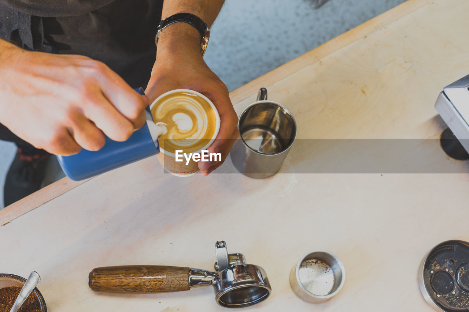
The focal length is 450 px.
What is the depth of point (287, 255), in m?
0.569
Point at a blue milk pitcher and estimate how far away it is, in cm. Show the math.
Pixel: (113, 152)
Edges: (65, 173), (159, 132)
Apparent span = √((159 − 65)² + (173 − 132)²) = 103 px
Real span ≈ 9.8 cm
Distance = focal length × real span / apparent span = 450 × 9.8 / 103 = 42.8 cm
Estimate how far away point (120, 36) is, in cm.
66.9
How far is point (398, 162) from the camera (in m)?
0.630
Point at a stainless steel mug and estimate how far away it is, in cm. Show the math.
Pixel: (263, 138)
Edges: (252, 176), (273, 101)
Apparent span = √((273 − 252)² + (176 − 101)²) = 78 px
Real span ≈ 10.3 cm
Distance = focal length × real span / apparent span = 450 × 10.3 / 78 = 59.4 cm
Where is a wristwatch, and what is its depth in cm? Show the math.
Pixel: (189, 21)
Edges: (161, 20), (209, 33)
Apparent span = √((209 − 161)² + (33 − 20)²) = 50 px
Real span ≈ 6.7 cm
Distance = focal length × real span / apparent span = 450 × 6.7 / 50 = 60.3 cm
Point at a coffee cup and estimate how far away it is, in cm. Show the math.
Pixel: (184, 128)
Edges: (180, 175), (187, 89)
Apparent span = √((187 − 180)² + (175 − 89)²) = 86 px
Real span ≈ 9.5 cm
Distance = focal length × real span / apparent span = 450 × 9.5 / 86 = 49.7 cm
